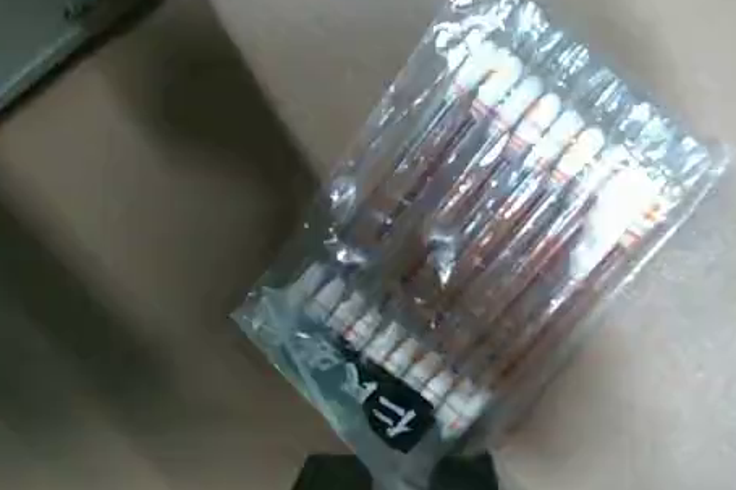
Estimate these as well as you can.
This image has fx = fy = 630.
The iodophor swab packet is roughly 2.8 inches across.
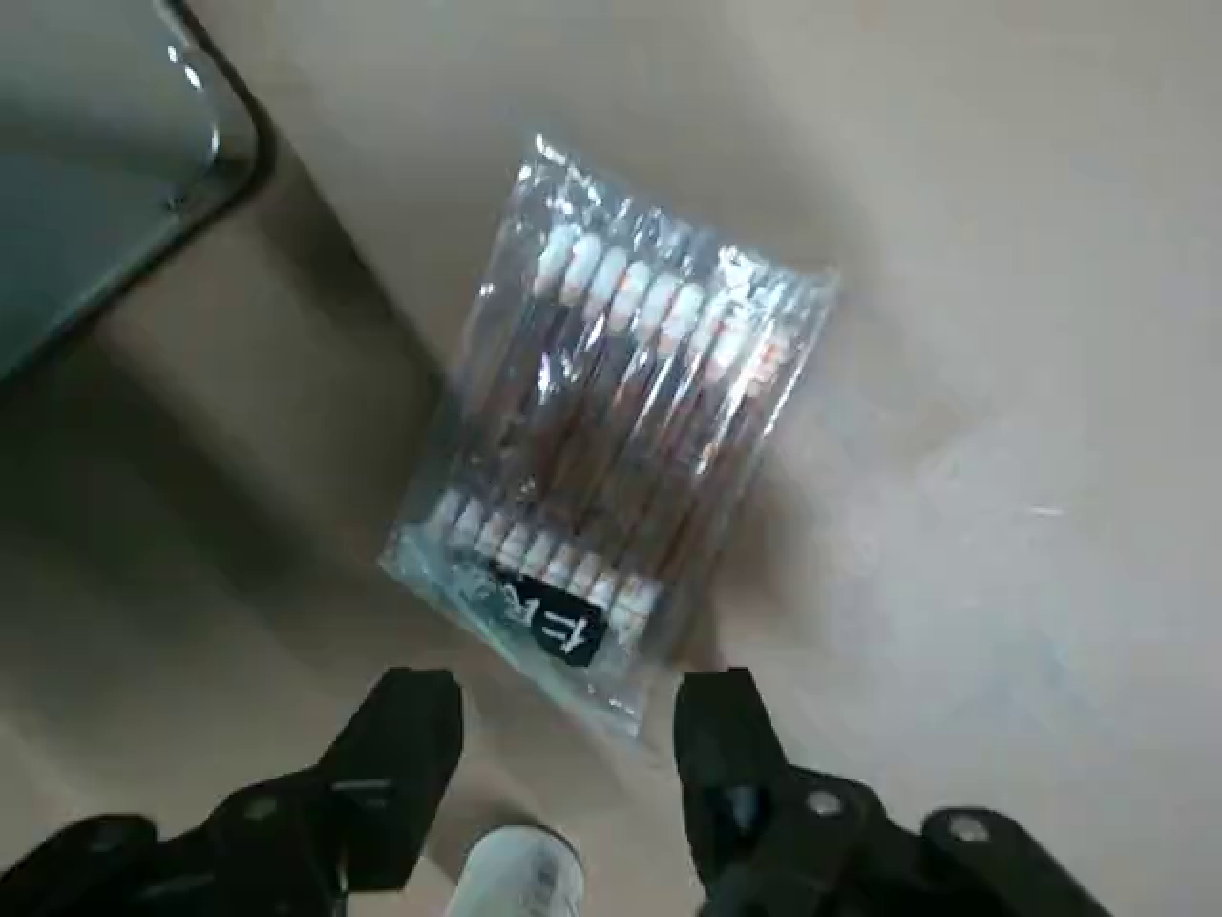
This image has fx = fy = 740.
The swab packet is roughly 2.9 inches across.
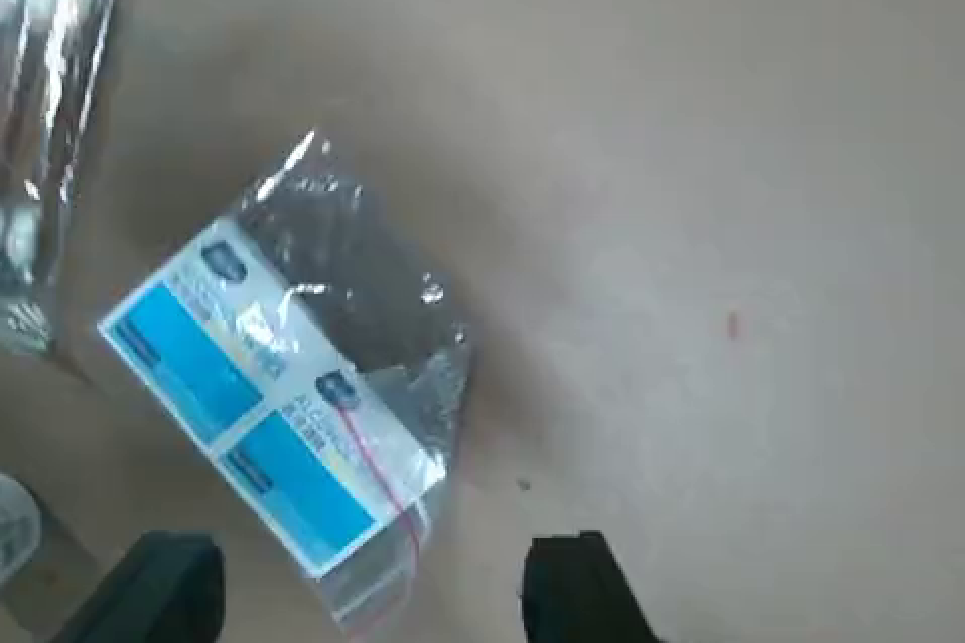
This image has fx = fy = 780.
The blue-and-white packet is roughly 4.4 inches across.
